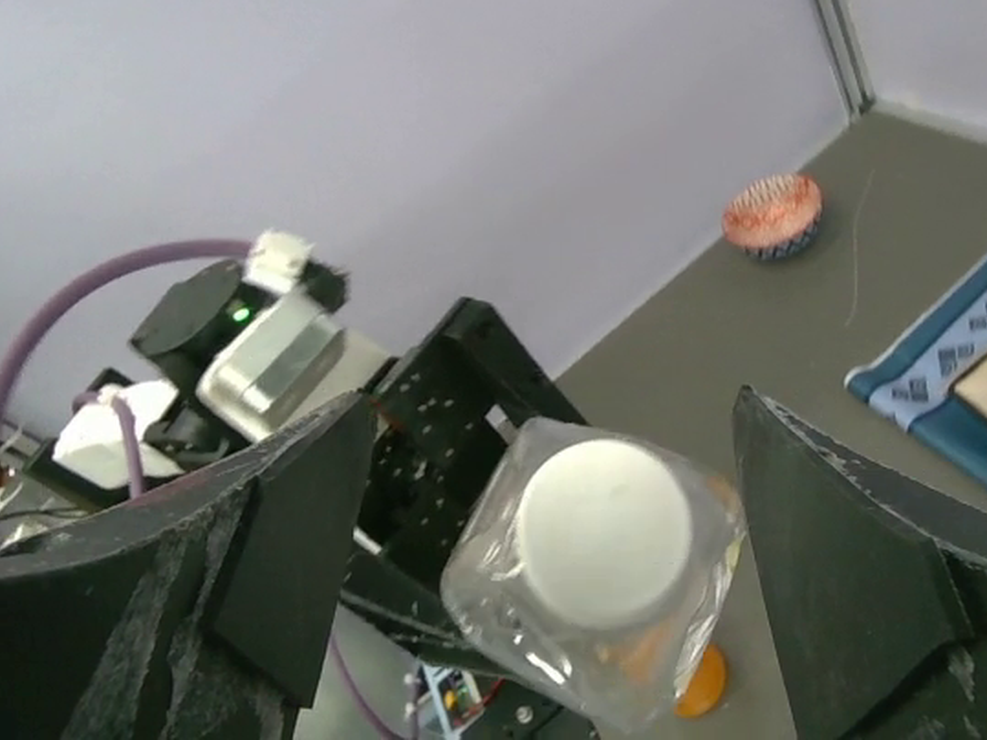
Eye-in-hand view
1. If this photo were flipped horizontally, which side would the small patterned bowl located at (773, 218) be on, right or left?
left
2. At the same range, which of the small patterned bowl located at (773, 218) or the white cap located at (605, 521) would return fewer points to a depth camera?
the white cap
3. Suppose you stand behind the camera facing the same way. Which shoulder, right or left, is the small patterned bowl located at (773, 218) closer to?
right
4. Which one would be too big for the other's tight-fitting case, the small patterned bowl located at (773, 218) or the white cap located at (605, 521)?
the small patterned bowl
